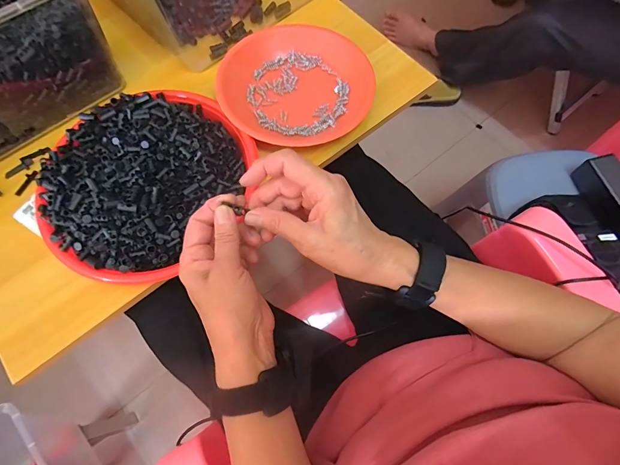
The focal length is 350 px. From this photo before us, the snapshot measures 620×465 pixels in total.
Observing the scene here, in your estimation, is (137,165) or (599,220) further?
(599,220)

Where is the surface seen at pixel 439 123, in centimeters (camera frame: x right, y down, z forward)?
(39.7, -33.4, 107.0)

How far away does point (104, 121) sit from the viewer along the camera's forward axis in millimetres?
418

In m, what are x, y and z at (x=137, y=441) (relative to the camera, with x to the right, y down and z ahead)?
(-0.381, 0.461, 0.773)

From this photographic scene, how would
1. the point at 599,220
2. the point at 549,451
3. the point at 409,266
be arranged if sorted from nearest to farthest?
1. the point at 549,451
2. the point at 409,266
3. the point at 599,220

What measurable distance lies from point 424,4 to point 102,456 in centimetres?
166.8

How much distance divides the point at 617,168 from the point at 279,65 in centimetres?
57.3

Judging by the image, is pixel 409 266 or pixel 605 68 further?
pixel 605 68

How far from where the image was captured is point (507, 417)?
0.236 metres

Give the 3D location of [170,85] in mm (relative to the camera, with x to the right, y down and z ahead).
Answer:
(-191, -201, 479)

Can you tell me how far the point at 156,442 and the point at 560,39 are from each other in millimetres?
1238

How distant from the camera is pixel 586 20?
68.5 cm

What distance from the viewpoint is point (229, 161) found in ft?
1.350

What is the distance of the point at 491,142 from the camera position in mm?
1029

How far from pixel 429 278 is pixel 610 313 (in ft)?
0.536

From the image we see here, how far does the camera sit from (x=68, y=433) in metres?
0.553

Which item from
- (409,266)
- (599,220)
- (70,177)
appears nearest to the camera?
(409,266)

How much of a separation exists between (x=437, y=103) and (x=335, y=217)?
3.168 feet

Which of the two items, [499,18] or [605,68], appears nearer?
[605,68]

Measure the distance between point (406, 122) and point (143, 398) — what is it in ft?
3.361

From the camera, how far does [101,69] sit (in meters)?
0.431

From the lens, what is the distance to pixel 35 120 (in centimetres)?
42.4

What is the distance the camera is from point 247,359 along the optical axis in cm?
26.4
